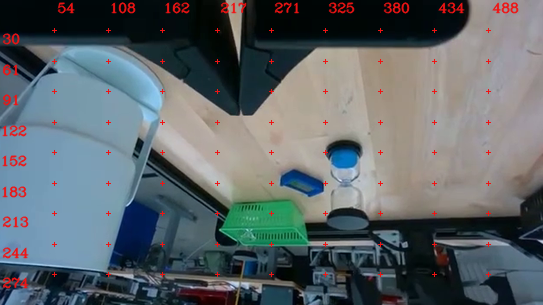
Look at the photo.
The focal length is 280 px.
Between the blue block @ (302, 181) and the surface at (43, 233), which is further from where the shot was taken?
The blue block @ (302, 181)
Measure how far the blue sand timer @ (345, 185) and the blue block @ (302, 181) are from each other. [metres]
Roughly 0.099 m
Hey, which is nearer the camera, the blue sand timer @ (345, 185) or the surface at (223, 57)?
The surface at (223, 57)
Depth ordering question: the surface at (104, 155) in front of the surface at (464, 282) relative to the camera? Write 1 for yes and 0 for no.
1
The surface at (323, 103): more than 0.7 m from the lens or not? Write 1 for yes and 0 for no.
0
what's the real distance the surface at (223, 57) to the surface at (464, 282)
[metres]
Roughly 2.719 m
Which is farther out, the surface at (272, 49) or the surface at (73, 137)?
The surface at (73, 137)
